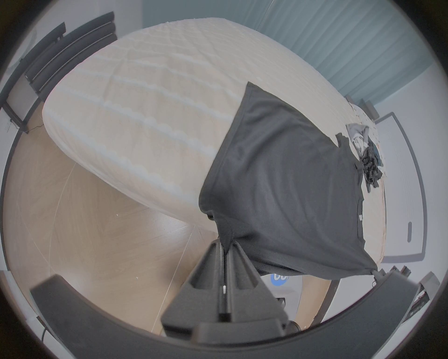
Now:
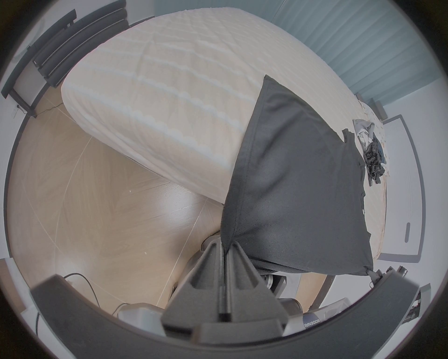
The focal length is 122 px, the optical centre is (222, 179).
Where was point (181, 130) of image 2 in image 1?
[145, 165]
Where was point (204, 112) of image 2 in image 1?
[171, 140]
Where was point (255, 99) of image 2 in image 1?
[235, 117]
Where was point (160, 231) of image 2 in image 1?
[150, 255]
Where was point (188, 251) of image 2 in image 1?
[181, 275]
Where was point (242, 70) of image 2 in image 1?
[220, 83]
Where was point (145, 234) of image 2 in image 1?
[135, 259]
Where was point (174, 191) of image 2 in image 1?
[161, 214]
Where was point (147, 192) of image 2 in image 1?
[134, 215]
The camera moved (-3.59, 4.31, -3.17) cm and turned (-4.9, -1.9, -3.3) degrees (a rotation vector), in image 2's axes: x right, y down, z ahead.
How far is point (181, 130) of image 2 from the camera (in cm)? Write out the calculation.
In image 1: (145, 165)
Lens distortion: too large to triangulate
Estimated depth ≈ 19.2 cm
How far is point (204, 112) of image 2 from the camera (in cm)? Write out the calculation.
In image 1: (171, 140)
Lens distortion: too large to triangulate
Estimated depth ≈ 20.5 cm
